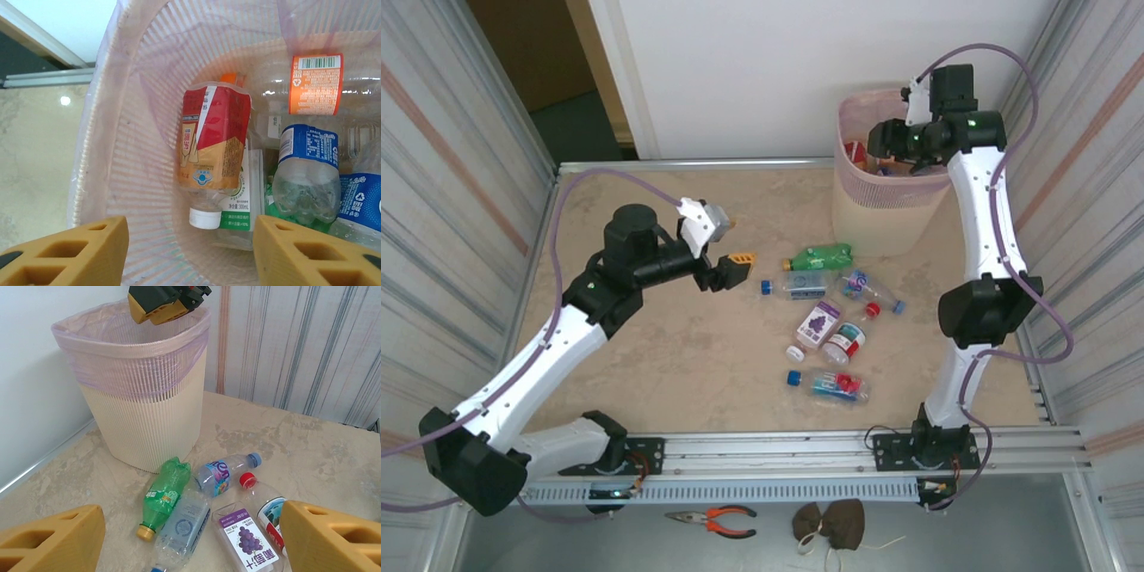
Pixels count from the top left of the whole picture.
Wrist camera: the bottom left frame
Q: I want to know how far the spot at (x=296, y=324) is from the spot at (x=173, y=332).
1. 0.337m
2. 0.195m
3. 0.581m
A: 1. 0.337m
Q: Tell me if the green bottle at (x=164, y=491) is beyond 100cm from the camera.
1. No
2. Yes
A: 1. No
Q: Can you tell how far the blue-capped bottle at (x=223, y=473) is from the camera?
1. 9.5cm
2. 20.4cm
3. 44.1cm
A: 3. 44.1cm
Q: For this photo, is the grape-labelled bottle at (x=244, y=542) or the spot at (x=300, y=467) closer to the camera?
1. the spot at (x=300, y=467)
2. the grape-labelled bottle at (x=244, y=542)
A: 2. the grape-labelled bottle at (x=244, y=542)
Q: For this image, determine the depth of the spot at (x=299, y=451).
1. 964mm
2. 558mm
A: 2. 558mm
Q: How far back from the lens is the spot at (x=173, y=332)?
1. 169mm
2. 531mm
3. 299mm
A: 2. 531mm
